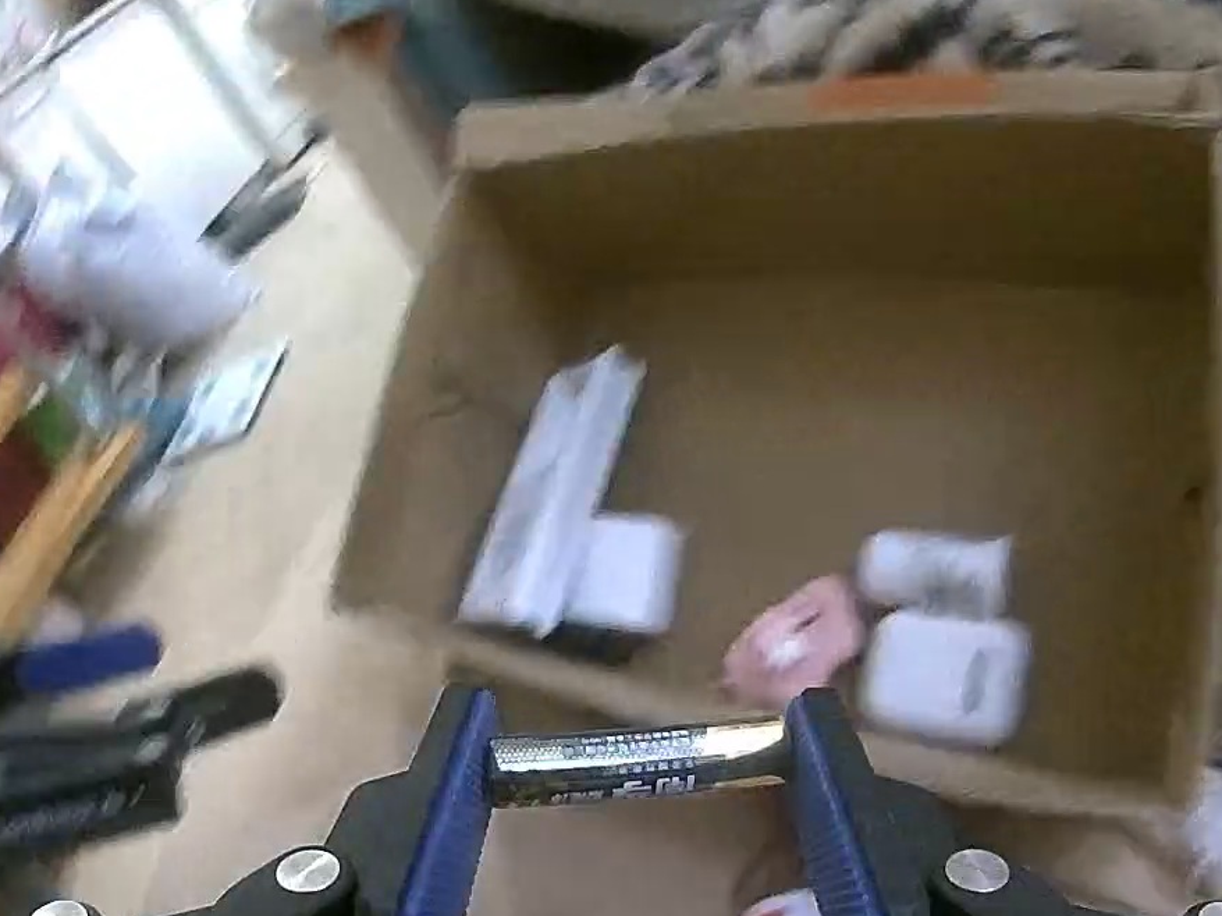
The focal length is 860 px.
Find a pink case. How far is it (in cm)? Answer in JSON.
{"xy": [791, 635], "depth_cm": 29.5}
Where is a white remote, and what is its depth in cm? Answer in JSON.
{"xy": [553, 489], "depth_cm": 33.3}
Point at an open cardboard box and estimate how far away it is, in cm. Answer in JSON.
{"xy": [1217, 364], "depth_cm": 18.5}
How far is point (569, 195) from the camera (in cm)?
32.5
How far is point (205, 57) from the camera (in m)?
2.222
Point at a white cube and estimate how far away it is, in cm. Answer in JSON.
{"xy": [632, 575], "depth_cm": 32.6}
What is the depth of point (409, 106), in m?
0.598
